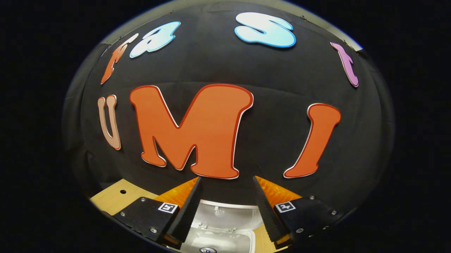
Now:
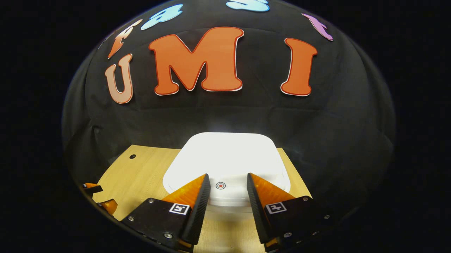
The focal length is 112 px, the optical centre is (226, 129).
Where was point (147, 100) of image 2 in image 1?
[135, 159]
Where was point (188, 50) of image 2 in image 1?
[173, 122]
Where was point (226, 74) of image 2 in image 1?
[220, 163]
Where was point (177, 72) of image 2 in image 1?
[162, 147]
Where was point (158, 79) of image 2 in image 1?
[142, 146]
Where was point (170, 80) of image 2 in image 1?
[155, 152]
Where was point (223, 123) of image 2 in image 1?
[213, 199]
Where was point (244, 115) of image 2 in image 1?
[236, 196]
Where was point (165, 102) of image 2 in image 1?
[153, 168]
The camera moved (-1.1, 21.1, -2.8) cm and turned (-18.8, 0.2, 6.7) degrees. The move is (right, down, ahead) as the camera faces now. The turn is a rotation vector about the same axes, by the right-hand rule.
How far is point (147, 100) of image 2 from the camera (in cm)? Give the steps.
In image 1: (135, 159)
Lens distortion: too large to triangulate
Depth by eye ≈ 39.1 cm
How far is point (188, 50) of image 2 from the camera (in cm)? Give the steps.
In image 1: (173, 122)
Lens distortion: too large to triangulate
Depth by eye ≈ 26.3 cm
